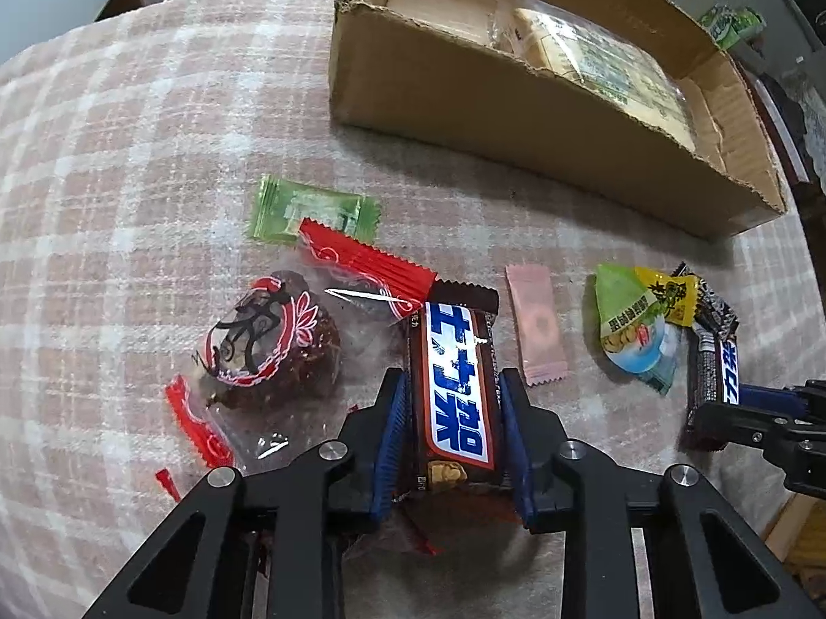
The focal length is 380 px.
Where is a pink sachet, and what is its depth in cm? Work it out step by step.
Pixel: (537, 332)
Endpoints: (524, 264), (547, 383)
Span in pixels = sqrt((547 - 524)^2 + (383 - 264)^2) = 121 px
True span: about 5.0 cm
Distance = focal length * true span / span in pixels = 380 * 5.0 / 121 = 15.7 cm
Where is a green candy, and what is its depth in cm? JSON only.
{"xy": [313, 209], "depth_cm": 12.9}
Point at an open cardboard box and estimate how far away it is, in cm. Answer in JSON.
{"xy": [540, 114], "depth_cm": 12.4}
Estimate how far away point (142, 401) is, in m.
0.094
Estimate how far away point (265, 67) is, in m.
0.139
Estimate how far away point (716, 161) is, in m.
0.217
